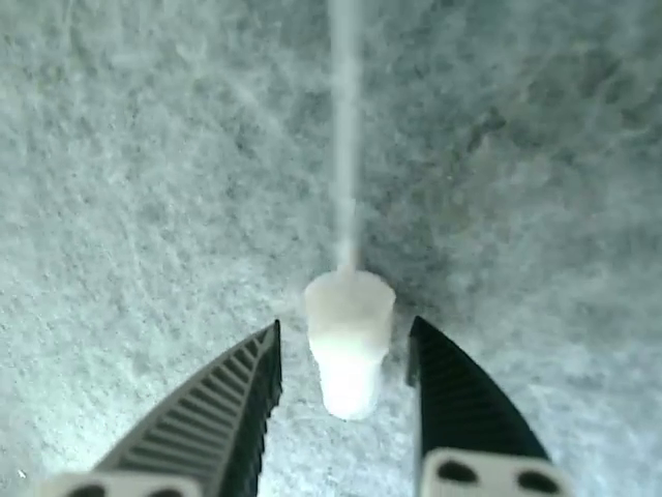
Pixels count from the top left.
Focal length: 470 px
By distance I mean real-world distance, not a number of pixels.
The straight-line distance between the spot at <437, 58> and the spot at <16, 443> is 20 inches.
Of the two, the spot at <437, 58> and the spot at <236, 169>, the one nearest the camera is the spot at <437, 58>.
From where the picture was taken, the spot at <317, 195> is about 6 inches away.
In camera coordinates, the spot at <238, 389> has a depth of 4 inches.
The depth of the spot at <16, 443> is 17 inches.
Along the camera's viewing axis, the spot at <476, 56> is 4 inches out.
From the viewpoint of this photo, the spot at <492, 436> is 3 inches away.
